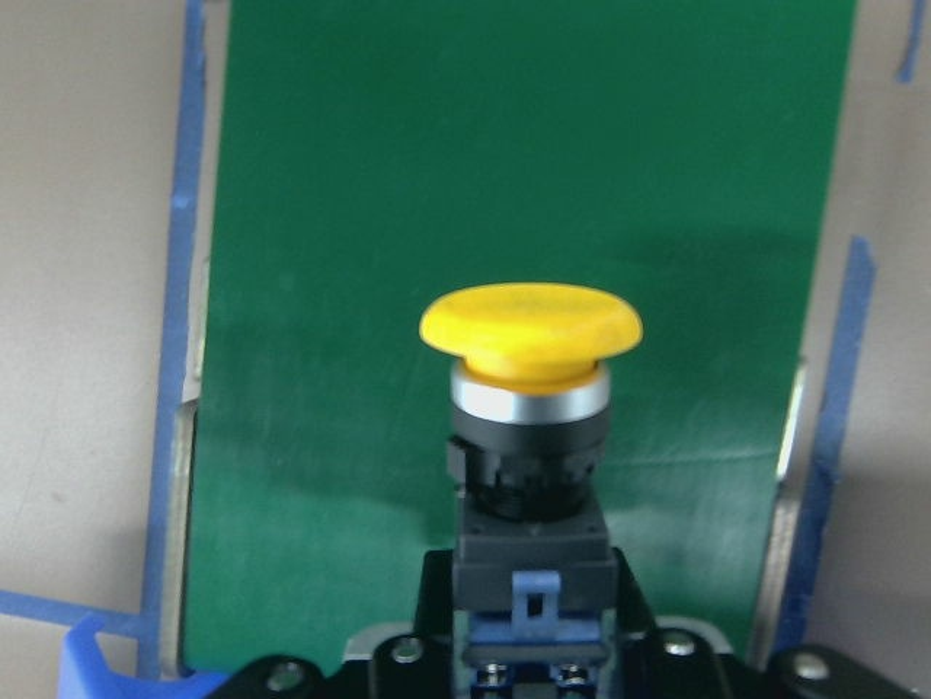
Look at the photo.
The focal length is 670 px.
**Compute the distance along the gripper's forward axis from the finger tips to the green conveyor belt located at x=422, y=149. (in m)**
0.026

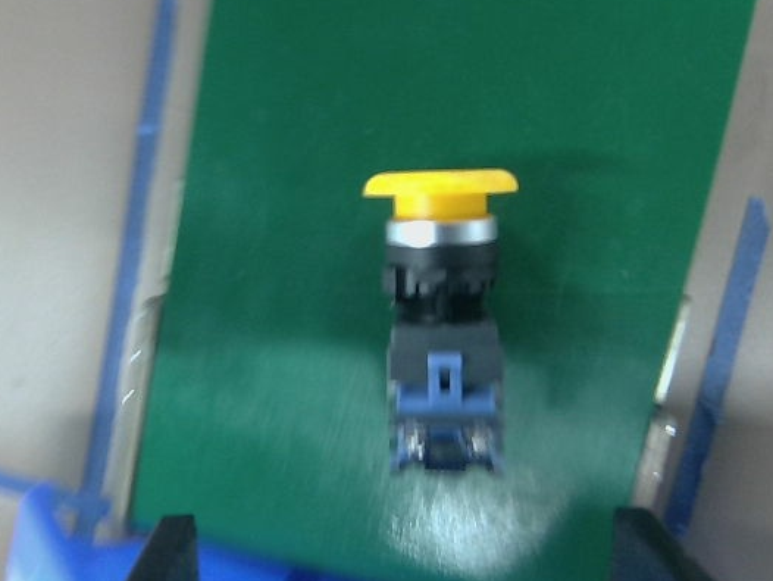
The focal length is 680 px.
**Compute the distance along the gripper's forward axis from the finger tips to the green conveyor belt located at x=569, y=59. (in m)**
0.098

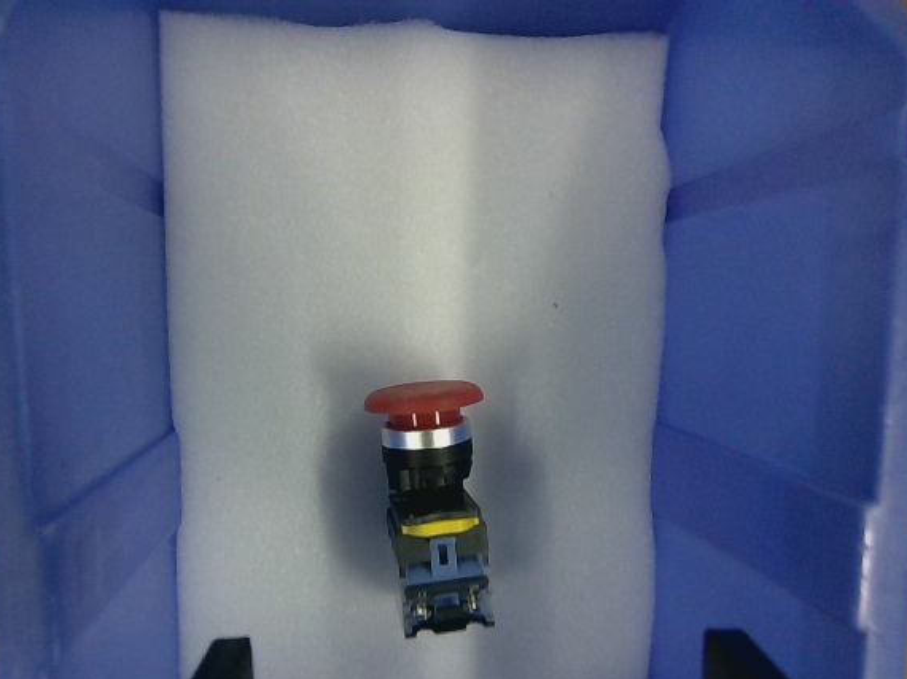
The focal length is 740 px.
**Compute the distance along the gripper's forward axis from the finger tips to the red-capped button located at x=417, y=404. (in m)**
0.078

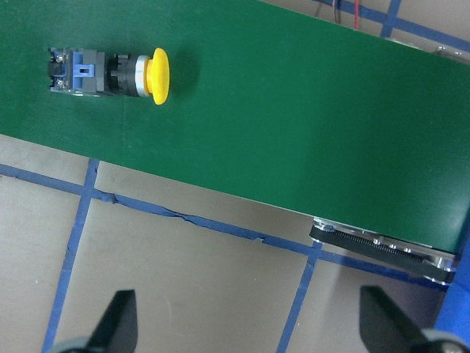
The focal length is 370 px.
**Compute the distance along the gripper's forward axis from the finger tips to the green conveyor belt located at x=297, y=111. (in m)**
0.129

